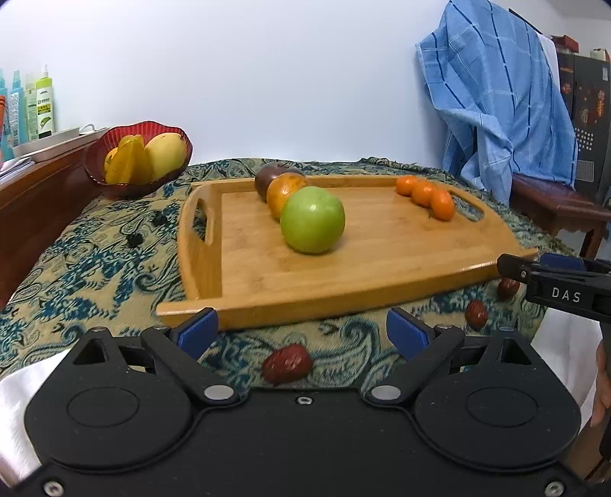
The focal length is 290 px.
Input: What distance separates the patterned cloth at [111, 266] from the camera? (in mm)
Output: 245 millimetres
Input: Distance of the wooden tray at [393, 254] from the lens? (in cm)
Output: 27.1 centimetres
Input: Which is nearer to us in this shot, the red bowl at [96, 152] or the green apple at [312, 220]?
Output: the green apple
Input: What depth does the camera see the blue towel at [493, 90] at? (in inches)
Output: 23.1 inches
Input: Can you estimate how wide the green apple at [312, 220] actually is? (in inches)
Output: 2.2 inches
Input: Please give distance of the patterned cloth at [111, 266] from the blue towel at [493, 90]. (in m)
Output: 0.923 metres
